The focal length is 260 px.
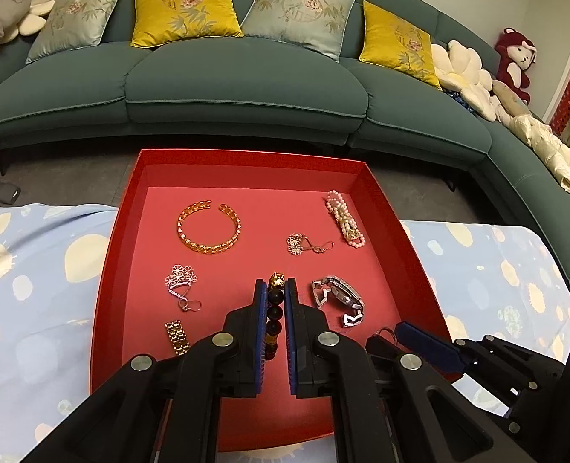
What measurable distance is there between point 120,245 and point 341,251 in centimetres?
19.6

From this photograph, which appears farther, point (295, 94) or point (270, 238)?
point (295, 94)

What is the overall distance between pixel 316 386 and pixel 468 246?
0.341 metres

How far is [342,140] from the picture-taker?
829mm

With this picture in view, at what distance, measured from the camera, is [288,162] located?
261mm

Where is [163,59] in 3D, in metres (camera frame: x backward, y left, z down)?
(-0.574, 0.343, -0.486)

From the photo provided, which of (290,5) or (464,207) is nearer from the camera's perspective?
(290,5)

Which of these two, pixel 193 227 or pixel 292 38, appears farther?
pixel 292 38

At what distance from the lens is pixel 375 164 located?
43.38 inches

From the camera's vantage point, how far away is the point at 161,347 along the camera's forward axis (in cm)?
15.9

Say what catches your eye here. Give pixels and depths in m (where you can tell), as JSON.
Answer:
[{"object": "gold bangle", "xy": [210, 227]}, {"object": "silver watch", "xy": [340, 299], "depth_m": 0.201}, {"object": "green sofa", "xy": [242, 86], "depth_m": 0.595}, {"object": "dark bead bracelet", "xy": [276, 312]}, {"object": "red tray", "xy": [389, 238], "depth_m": 0.238}, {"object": "light blue patterned cloth", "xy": [12, 286]}]

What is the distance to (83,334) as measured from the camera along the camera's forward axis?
0.143 m

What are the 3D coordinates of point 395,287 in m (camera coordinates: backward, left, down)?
(-0.226, -0.102, 0.052)

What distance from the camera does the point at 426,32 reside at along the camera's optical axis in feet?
3.270

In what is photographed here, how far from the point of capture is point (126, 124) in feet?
2.034

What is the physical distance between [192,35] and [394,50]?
0.815 meters

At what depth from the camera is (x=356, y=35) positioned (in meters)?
0.906

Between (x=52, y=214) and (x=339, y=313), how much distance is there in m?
0.295
